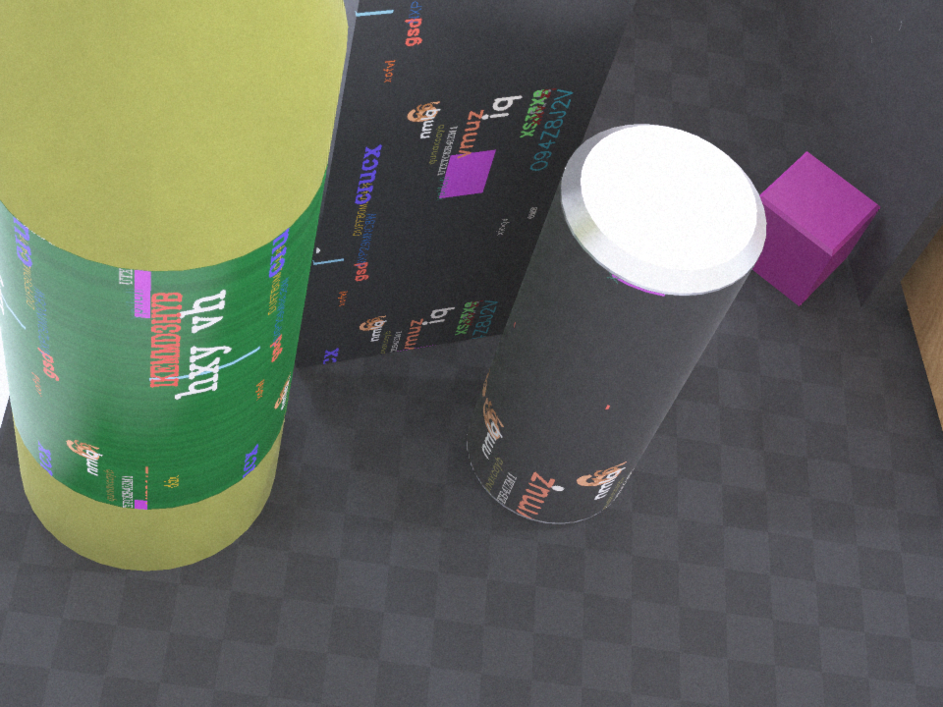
1. Using depth, how far is the can at (611, 317) from the cube at (809, 227)?
164 mm
2. Give me the range from the camera to the can at (611, 317).
368 mm
3. Before I do anything, I need to know how wide the can at (611, 317) is.
51 mm
